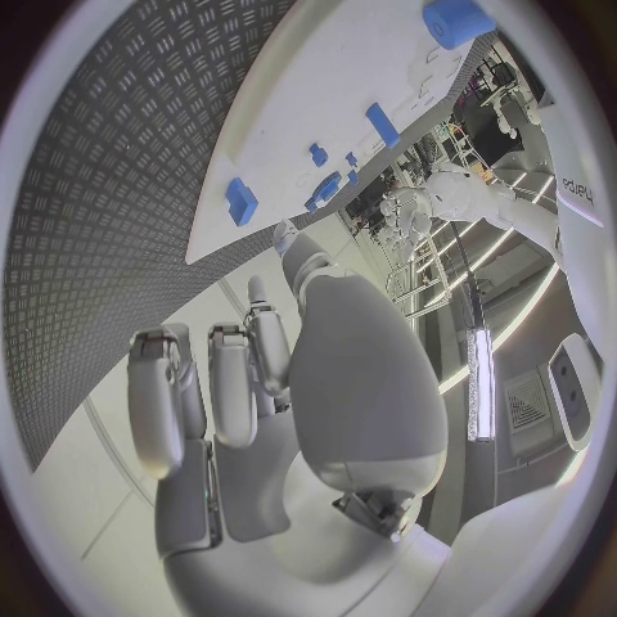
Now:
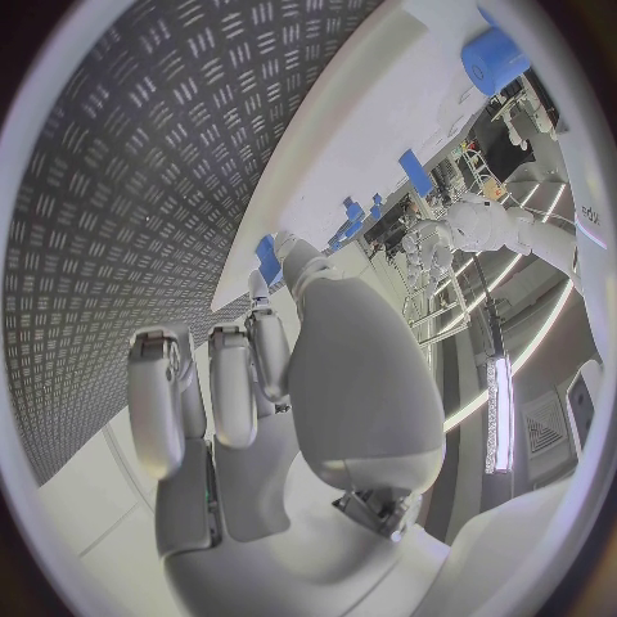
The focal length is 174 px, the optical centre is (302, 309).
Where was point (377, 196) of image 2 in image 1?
[351, 155]
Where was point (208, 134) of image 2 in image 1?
[180, 75]
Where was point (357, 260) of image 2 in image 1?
[340, 234]
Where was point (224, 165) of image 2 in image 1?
[193, 103]
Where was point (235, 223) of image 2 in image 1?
[204, 162]
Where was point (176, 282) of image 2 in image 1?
[150, 220]
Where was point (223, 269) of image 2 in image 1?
[194, 213]
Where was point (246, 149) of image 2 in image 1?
[212, 90]
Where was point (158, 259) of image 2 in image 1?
[134, 190]
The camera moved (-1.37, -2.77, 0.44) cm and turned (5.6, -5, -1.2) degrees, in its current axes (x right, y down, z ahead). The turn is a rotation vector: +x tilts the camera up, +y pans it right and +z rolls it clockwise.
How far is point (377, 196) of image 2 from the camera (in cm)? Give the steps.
In image 1: (351, 155)
Lens distortion: too large to triangulate
Depth: about 22.9 cm
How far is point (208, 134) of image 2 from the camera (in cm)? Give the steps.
In image 1: (180, 75)
Lens distortion: too large to triangulate
Depth: about 4.3 cm
